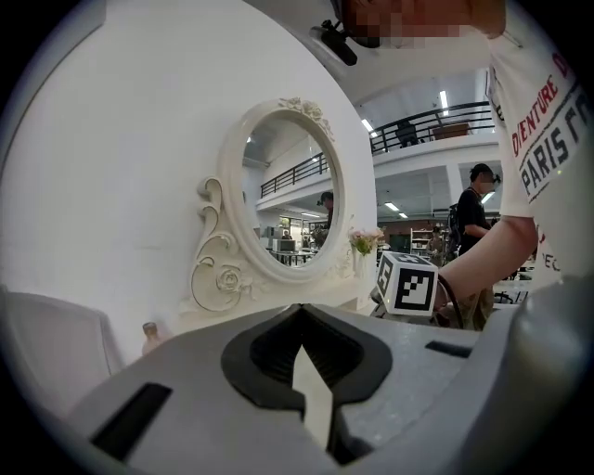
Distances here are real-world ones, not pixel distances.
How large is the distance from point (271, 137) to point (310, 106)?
0.240 meters

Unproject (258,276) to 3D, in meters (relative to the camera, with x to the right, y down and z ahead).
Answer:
(-0.105, 0.107, 0.363)

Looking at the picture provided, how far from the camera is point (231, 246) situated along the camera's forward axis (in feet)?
1.026

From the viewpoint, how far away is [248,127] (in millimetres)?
316

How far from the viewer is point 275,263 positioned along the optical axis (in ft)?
1.255

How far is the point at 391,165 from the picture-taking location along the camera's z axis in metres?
2.379

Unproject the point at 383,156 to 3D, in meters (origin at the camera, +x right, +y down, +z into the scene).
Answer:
(1.802, -1.680, 2.434)

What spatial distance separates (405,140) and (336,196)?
11.351 ft

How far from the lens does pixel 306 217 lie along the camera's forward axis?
1.749ft

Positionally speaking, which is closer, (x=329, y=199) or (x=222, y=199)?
(x=222, y=199)

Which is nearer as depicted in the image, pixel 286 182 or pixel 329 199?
pixel 286 182

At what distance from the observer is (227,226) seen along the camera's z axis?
30.7 centimetres

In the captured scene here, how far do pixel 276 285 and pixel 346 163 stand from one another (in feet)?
2.137

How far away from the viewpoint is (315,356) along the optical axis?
8.6cm

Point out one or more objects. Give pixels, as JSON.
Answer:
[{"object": "oval mirror", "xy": [289, 190]}]

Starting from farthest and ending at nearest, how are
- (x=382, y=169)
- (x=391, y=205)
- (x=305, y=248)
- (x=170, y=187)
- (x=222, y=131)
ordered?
(x=391, y=205) → (x=382, y=169) → (x=305, y=248) → (x=222, y=131) → (x=170, y=187)

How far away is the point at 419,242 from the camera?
4913 millimetres

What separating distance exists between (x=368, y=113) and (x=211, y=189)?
217.12 inches
